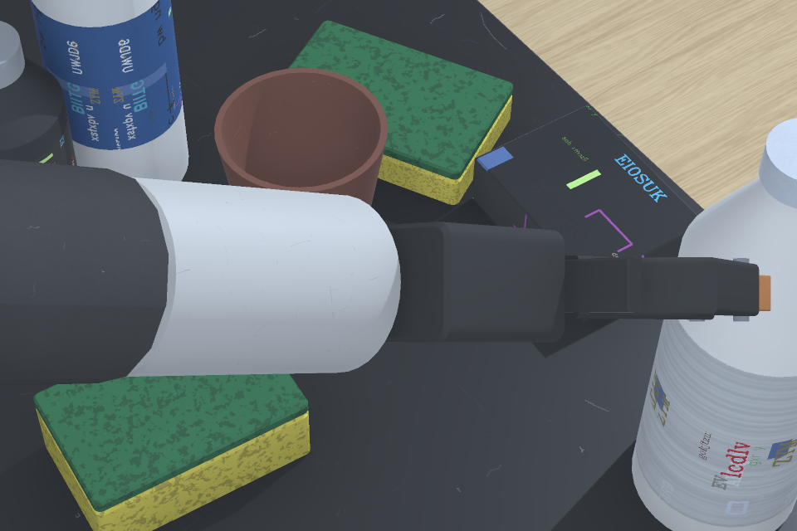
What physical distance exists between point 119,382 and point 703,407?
0.24 meters

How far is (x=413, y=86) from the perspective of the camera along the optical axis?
0.82 meters

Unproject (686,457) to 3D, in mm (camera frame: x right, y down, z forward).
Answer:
(111, 74, 650)

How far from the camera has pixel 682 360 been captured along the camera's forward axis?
0.62 metres

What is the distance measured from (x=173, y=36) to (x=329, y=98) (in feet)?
0.24

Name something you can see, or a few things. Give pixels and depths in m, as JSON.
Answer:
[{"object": "sponge", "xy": [168, 441], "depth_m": 0.669}]

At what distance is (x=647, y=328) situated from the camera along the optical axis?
75.6cm

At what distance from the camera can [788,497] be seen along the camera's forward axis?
67.1 centimetres

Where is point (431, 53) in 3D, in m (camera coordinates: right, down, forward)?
(0.017, -0.109, 0.867)

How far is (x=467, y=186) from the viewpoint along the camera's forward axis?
0.81 metres

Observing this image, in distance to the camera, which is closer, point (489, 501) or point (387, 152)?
point (489, 501)

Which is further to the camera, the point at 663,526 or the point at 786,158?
the point at 663,526

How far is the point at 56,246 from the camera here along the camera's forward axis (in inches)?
13.66

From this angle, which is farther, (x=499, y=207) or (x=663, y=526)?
(x=499, y=207)

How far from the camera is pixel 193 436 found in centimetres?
67.1

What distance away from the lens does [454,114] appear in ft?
2.64

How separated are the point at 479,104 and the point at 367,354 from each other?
0.40 meters

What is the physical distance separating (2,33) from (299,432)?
8.18 inches
